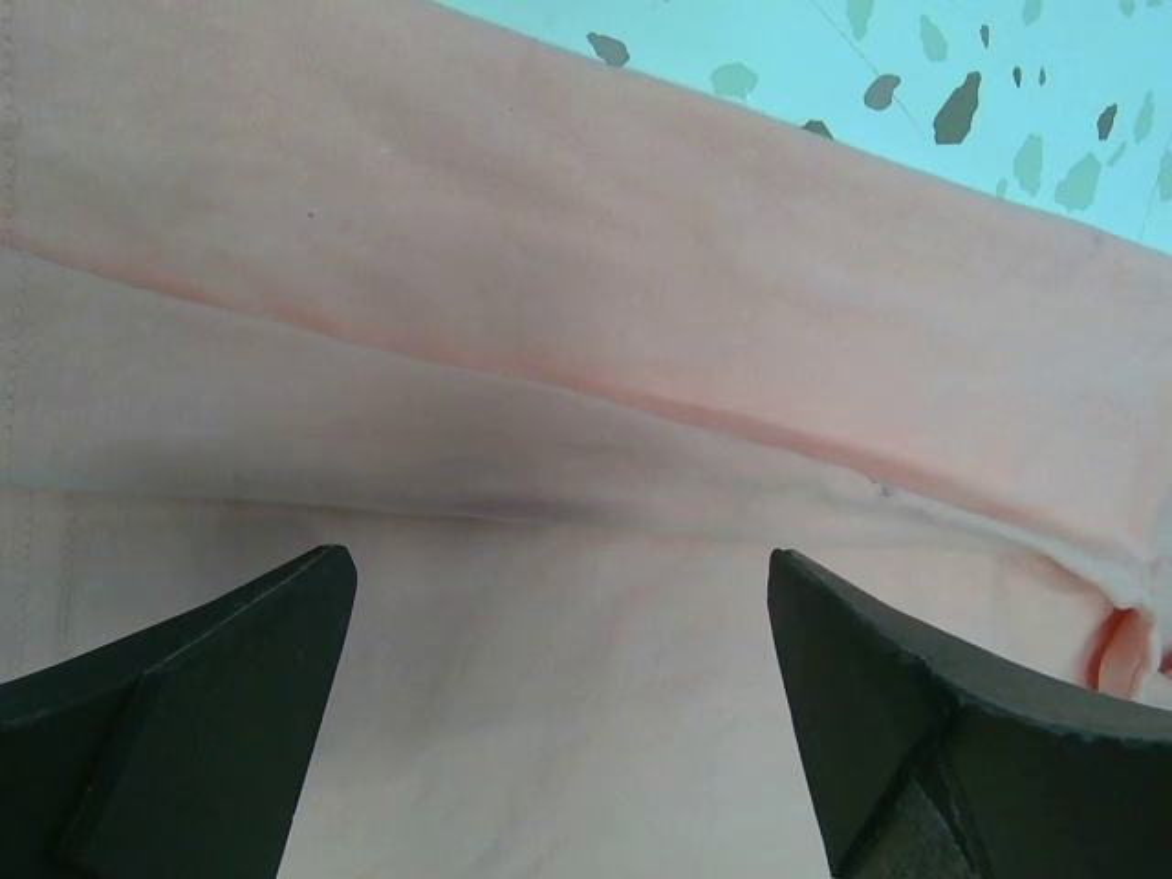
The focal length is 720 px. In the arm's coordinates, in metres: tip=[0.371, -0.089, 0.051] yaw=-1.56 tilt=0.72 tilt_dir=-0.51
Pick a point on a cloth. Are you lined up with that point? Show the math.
Cloth: pixel (429, 292)
Spot straight below the gripper: (499, 504)
Gap right in the picture ≈ -0.016 m
Gap up in the picture ≈ 0.054 m
Picture right, in the arm's axes = (cos(yaw), sin(yaw)) = (cos(-1.56), sin(-1.56)) = (0.011, -1.000)
Picture up, in the arm's axes = (-sin(yaw), cos(yaw)) = (1.000, 0.011)
Move = gap right · picture right + gap up · picture up = -0.016 · (0.011, -1.000) + 0.054 · (1.000, 0.011) = (0.054, 0.017) m
New position = tip + move = (0.371, -0.089) + (0.054, 0.017) = (0.425, -0.072) m
Length of the move = √(0.054² + 0.017²) = 0.057 m
Lined up (within 0.02 m)? 0.057 ≥ 0.02, so no
